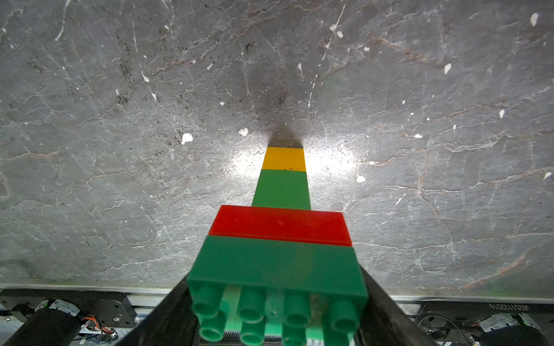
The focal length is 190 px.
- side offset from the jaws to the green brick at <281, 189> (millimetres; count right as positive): 3
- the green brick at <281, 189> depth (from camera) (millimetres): 118
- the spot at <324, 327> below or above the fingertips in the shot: below
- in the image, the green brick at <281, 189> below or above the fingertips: above
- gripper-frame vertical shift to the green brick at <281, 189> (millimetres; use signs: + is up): 23
